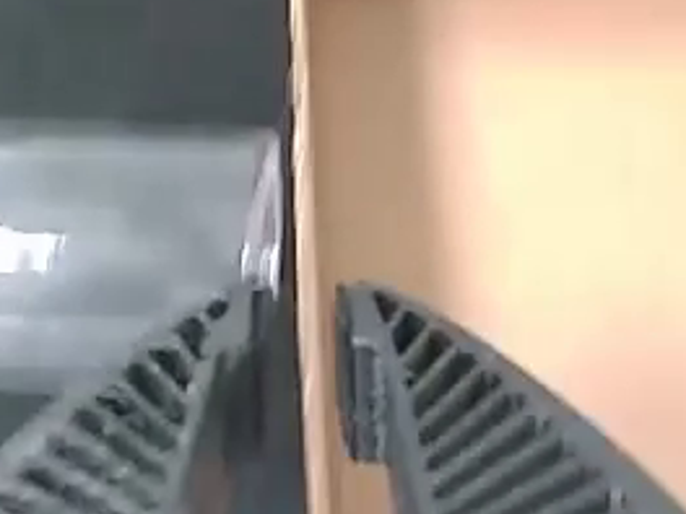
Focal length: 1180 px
Distance of pixel x=578, y=305 from the lens, in cm? No need to be exact. 23
what depth is pixel x=87, y=76 at
Give it in cm. No need to be exact. 25
Estimate how far from the lens pixel x=250, y=53 is. Give it in cm. No need to be exact. 25
Pixel x=42, y=115 from pixel x=580, y=123, distance, in cm? No need to be exact. 11
10 cm: is pixel x=42, y=115 farther than that from the camera? Return a boolean. True
